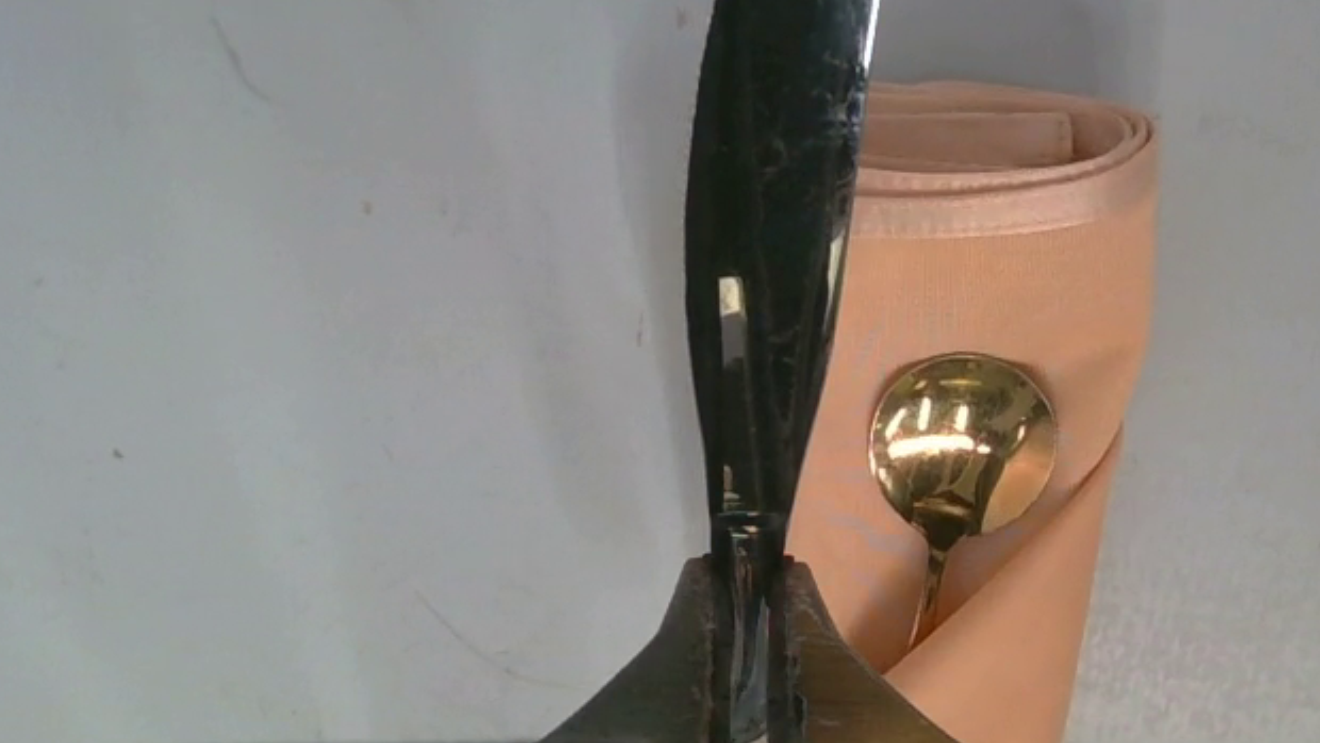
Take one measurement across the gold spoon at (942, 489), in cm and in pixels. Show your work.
Real size ≈ 3.5 cm
Opposite edges: (870, 430), (993, 530)
Size in pixels = √((993 − 870)² + (530 − 430)²) = 159 px
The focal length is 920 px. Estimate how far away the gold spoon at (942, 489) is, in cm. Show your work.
Distance = focal length × real size ÷ size in pixels = 920 × 3.5 ÷ 159 = 20.3 cm
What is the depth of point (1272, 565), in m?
0.22
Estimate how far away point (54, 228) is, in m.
0.23
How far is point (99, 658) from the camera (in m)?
0.30
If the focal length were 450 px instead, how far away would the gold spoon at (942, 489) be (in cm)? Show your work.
Distance = focal length × real size ÷ size in pixels = 450 × 3.5 ÷ 159 = 9.9 cm
